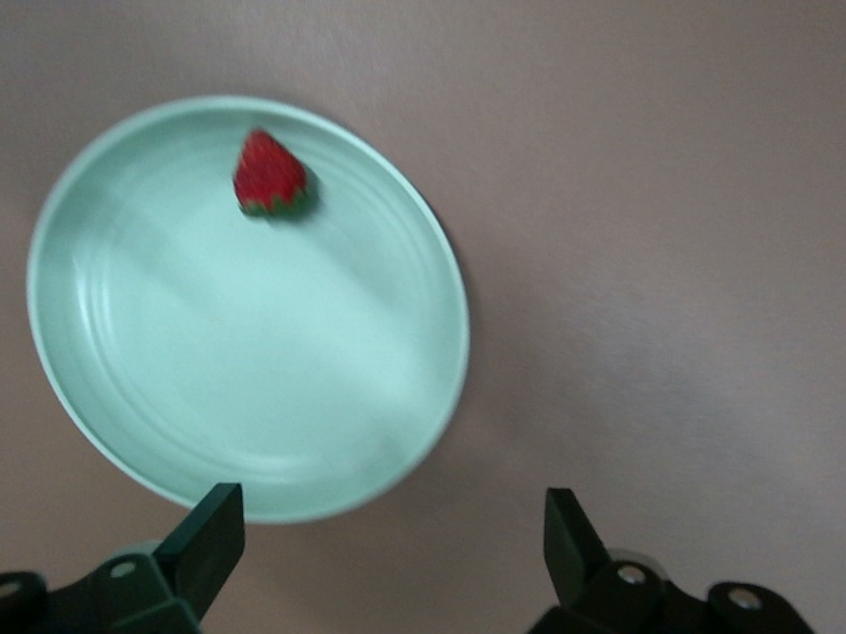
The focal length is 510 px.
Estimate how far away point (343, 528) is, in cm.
29.1
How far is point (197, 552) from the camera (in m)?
0.12
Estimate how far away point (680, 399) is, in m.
0.27
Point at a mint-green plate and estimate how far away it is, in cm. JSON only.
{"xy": [280, 357], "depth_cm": 25.5}
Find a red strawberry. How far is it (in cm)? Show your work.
Pixel: (269, 178)
Opposite edges: (270, 135), (270, 214)
Apparent span = 214 − 135 = 79 px
Actual span ≈ 3.4 cm
Depth = focal length × actual span ÷ apparent span = 510 × 3.4 ÷ 79 = 21.9 cm
